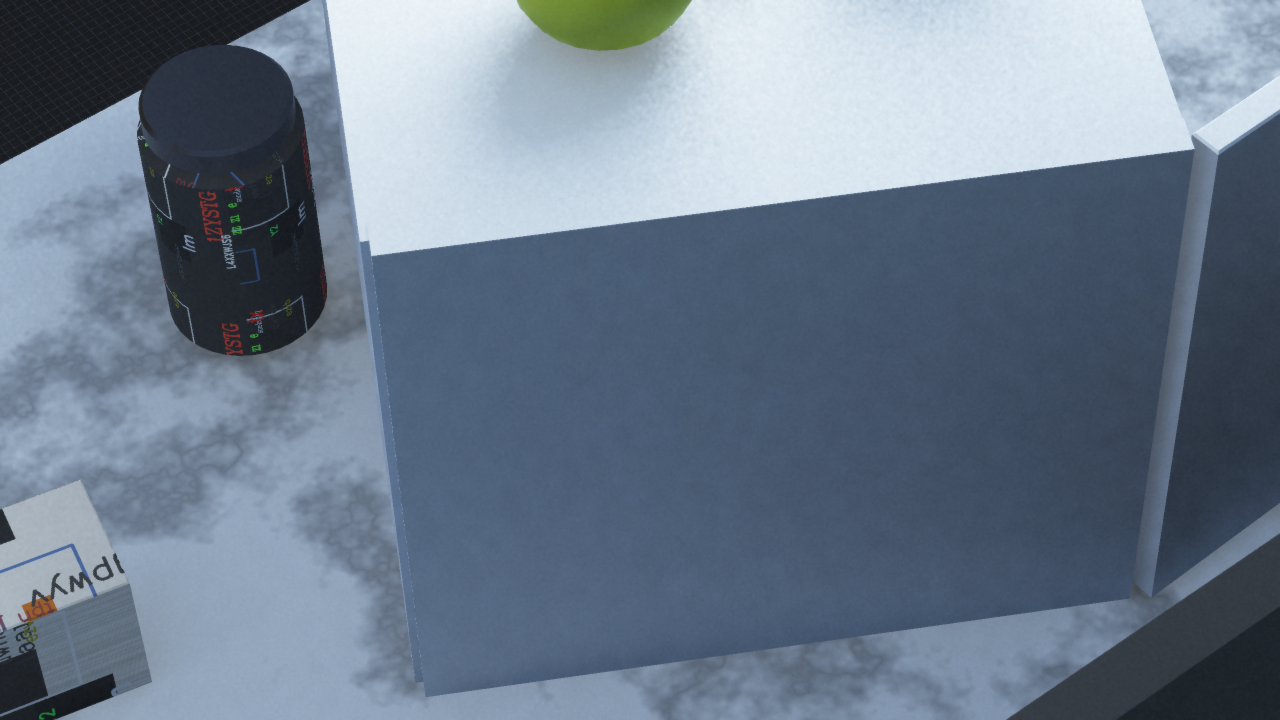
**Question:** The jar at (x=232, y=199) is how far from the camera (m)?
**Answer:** 1.57 m

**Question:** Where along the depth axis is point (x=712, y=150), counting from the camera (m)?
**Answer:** 1.35 m

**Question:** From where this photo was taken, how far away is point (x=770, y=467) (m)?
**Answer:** 1.45 m

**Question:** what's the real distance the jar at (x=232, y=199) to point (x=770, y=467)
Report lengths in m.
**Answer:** 0.29 m

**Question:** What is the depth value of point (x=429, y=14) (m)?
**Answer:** 1.40 m

